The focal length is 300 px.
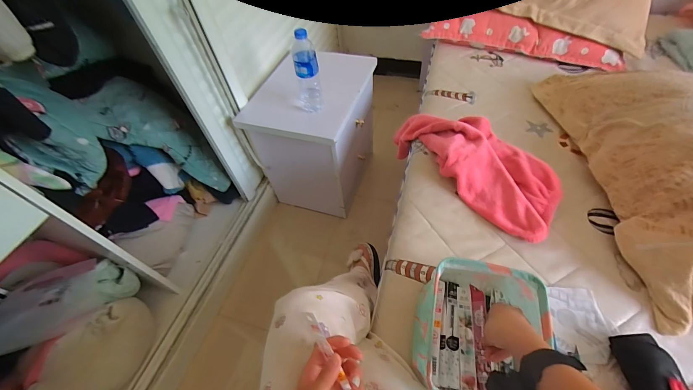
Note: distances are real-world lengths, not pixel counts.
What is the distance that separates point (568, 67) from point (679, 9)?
0.469 metres

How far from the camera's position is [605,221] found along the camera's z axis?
0.632 meters

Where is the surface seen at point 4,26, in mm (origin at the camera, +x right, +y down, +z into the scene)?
(-481, -237, 418)

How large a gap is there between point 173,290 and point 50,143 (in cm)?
50.8

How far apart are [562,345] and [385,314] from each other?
294 mm

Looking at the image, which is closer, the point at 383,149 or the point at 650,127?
the point at 650,127

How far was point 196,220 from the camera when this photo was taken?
109.5 cm

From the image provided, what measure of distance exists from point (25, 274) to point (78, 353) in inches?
12.55

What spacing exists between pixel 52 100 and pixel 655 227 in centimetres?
129.2

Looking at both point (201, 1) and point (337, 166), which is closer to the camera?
point (201, 1)

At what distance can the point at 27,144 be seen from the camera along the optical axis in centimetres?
74.0

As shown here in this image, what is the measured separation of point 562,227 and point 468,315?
316 millimetres

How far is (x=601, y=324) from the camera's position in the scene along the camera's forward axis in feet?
1.690

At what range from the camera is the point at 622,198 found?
24.46 inches

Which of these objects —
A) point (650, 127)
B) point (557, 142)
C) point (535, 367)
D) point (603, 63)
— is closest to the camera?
point (535, 367)

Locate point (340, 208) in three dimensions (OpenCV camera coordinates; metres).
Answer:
(-0.023, 0.050, 1.132)

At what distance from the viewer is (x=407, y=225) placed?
0.653 meters

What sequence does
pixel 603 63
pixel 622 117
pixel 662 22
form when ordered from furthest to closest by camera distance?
pixel 662 22
pixel 603 63
pixel 622 117

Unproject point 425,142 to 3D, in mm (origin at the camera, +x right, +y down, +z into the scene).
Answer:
(214, -143, 809)

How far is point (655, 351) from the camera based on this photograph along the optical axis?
45.1cm

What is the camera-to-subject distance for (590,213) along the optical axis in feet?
2.143

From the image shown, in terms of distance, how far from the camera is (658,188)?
1.845 feet

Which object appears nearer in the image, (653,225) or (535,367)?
(535,367)
